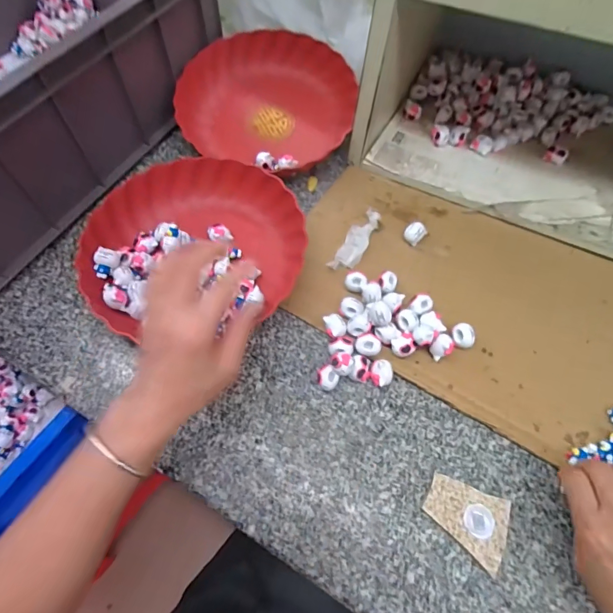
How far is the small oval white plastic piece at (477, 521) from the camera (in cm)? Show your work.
Edge pixels: (479, 503), (479, 539)
Actual size ≈ 3.1 cm
Apparent size = 539 − 503 = 36 px
Focal length ≈ 400 px
Depth = focal length × actual size / apparent size = 400 × 3.1 / 36 = 34.4 cm
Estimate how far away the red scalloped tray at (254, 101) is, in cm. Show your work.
Edge pixels: (173, 101), (357, 101)
Actual size ≈ 25.6 cm
Apparent size = 357 − 173 = 184 px
Depth = focal length × actual size / apparent size = 400 × 25.6 / 184 = 55.7 cm
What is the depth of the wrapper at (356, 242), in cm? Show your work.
Edge pixels: (374, 210), (335, 269)
Actual size ≈ 8.5 cm
Apparent size = √((374 − 335)² + (269 − 210)²) = 71 px
Depth = focal length × actual size / apparent size = 400 × 8.5 / 71 = 47.9 cm
